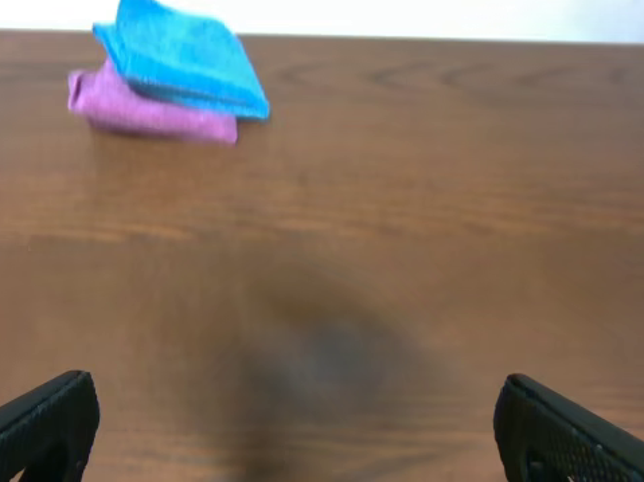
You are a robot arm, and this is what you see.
### Work out how the tool tip must move in its own frame to touch the blue cloth @ (179, 59). Answer in cm.
Left: 11.1 centimetres; up: 4.5 centimetres; forward: 38.8 centimetres

